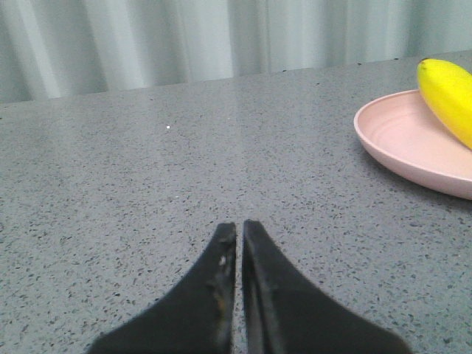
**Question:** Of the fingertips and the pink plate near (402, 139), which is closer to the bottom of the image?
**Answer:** the fingertips

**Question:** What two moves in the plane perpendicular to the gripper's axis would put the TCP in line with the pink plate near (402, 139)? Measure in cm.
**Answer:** 15.1 cm right, 2.4 cm down

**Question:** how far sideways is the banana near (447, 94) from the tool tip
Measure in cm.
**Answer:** 17.7 cm right

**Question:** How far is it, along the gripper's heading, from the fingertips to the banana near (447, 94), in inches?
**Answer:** 8.0 in

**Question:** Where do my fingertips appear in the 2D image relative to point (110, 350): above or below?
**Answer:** above

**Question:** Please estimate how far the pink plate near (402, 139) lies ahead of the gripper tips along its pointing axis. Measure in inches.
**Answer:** 8.4 in

